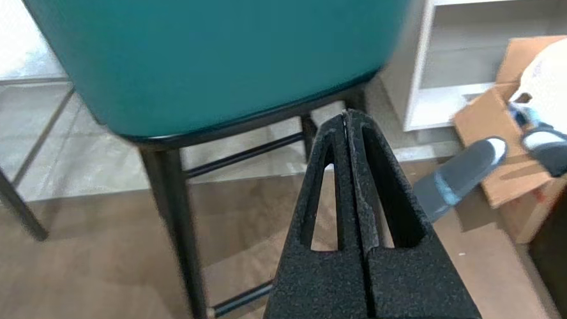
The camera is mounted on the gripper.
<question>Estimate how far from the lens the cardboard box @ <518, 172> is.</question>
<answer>Roughly 81.4 centimeters</answer>
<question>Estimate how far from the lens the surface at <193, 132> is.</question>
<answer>Roughly 44.8 centimeters</answer>
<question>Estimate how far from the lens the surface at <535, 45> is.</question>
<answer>Roughly 89.2 centimeters</answer>
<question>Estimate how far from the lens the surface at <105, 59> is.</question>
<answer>Roughly 34.2 centimeters</answer>
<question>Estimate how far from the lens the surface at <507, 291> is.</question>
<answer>Roughly 85.4 centimeters</answer>
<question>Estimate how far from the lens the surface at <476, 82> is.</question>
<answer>Roughly 117.3 centimeters</answer>
